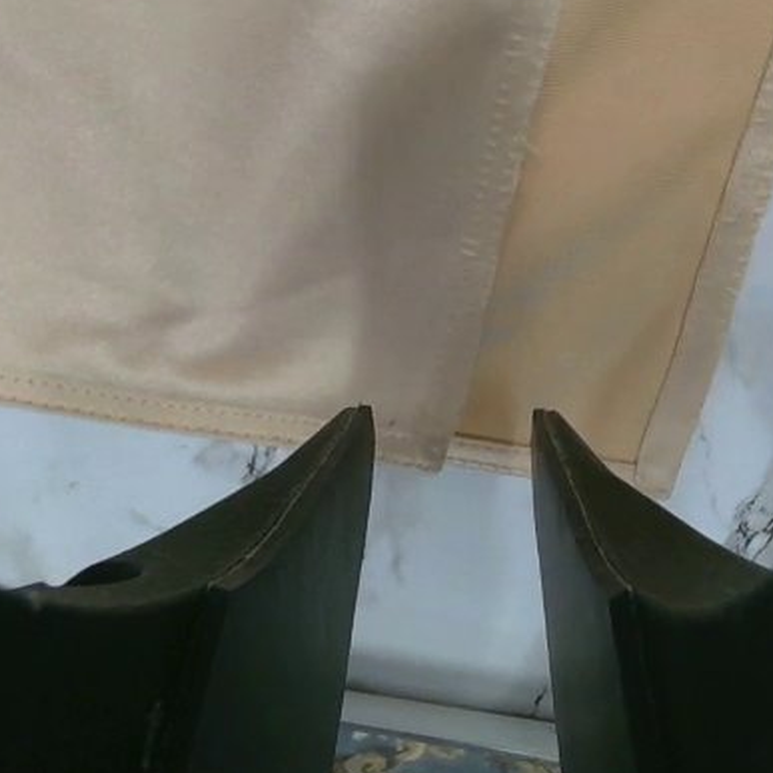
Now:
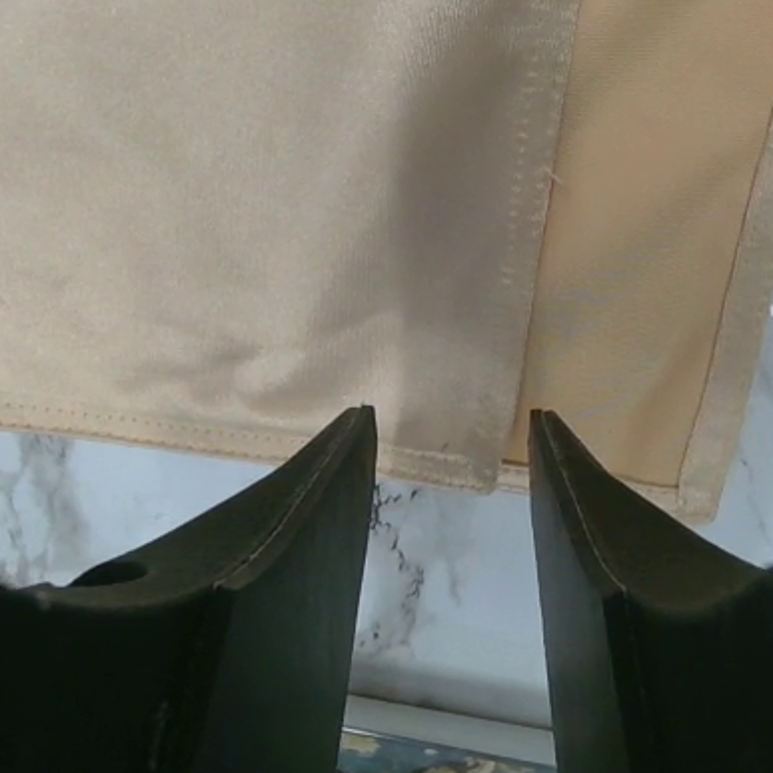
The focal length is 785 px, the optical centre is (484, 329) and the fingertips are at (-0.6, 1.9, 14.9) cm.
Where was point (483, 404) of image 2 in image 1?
[437, 379]
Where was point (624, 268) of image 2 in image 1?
[595, 241]
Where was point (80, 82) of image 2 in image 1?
out of view
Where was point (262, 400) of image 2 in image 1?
[194, 367]
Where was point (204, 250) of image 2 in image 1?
[141, 200]
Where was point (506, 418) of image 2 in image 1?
[460, 394]
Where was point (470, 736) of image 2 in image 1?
[400, 718]
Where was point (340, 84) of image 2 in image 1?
[310, 30]
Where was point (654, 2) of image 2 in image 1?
out of view
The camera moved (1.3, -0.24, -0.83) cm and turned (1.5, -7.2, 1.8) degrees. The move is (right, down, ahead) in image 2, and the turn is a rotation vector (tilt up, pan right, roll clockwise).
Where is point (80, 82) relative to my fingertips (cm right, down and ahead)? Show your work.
Match in image 1: out of view, so can't triangulate
Depth ≈ 15.6 cm
Right of the camera = (x − centre x) × depth / focal length = (80 − 484) × 15.6 / 785 = -8.0 cm
Down from the camera = (y − centre y) × depth / focal length = (82 − 329) × 15.6 / 785 = -4.9 cm
Offset = (right, down, depth) − fingertips = (-8.0, -4.9, 15.6) − (-0.6, 1.9, 14.9) = (-7.4, -6.8, 0.7) cm
Would closing now pinch that exact spot? no
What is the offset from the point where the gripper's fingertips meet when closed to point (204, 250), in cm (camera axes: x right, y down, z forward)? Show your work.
Match in image 1: (141, 200)
Lens distortion: small
With the camera's turn undone = (141, 200) rotated by (-1.5, 7.2, -1.8) degrees = (251, 235)
Disparity in x = 251 − 204 = 47 px
Pixels from centre = 251 − 484 = -233 px
Depth = (focal length × move right − pixels from centre × move ahead) / disparity = (785 × 1.3 − (-233) × (-0.83)) / 47 = (1020.5 − 193.39) / 47 = 827.11 / 47 = 17.6 cm
Right of the camera = (x − centre x) × depth / focal length = (204 − 484) × 17.6 / 785 = -6.3 cm
Down from the camera = (y − centre y) × depth / focal length = (250 − 329) × 17.6 / 785 = -1.8 cm
Offset = (right, down, depth) − fingertips = (-6.3, -1.8, 17.6) − (-0.6, 1.9, 14.9) = (-5.7, -3.7, 2.7) cm
Would closing now pinch that exact spot? no
